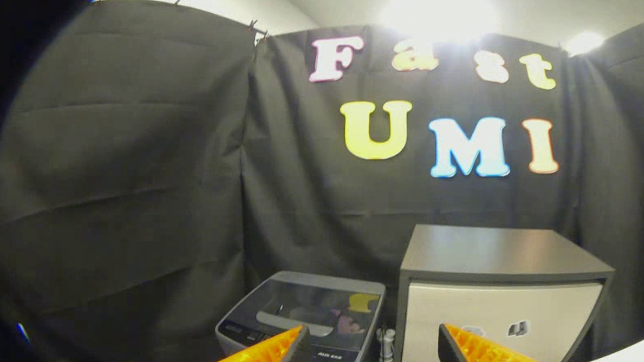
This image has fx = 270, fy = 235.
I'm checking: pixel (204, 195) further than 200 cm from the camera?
no

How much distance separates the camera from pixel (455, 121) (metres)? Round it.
Pixel (455, 121) sits about 1.11 m away.

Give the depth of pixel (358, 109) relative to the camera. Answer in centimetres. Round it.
The camera is 124 cm from pixel (358, 109).

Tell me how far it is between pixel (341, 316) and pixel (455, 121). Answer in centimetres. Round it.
roughly 106 cm

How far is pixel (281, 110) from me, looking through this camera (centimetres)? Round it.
Estimated at 126 cm.

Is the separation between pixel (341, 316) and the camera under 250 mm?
no

